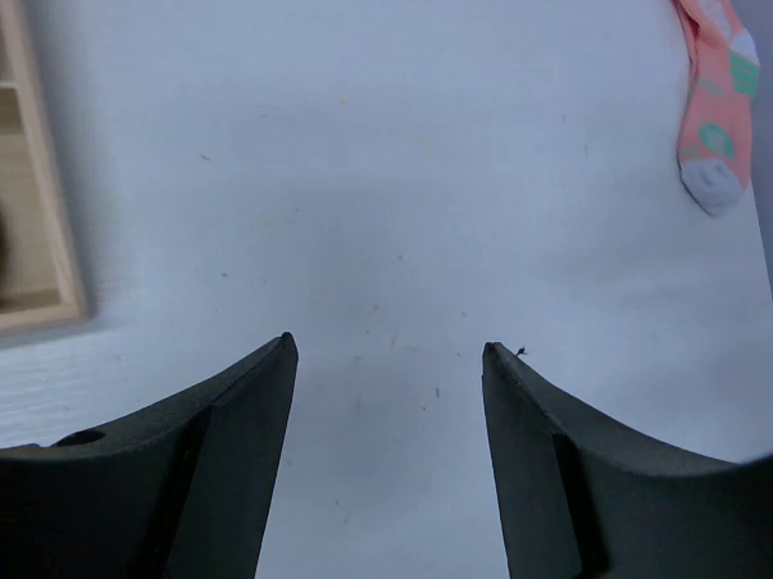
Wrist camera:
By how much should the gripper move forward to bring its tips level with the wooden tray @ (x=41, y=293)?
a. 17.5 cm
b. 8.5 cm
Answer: b.
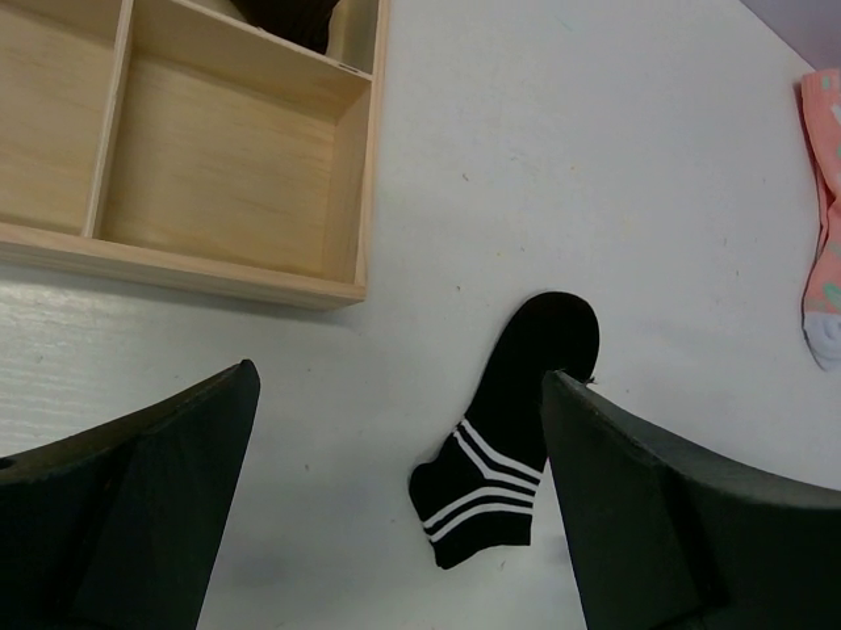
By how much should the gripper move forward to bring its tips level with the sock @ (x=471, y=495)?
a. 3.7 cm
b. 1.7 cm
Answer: a.
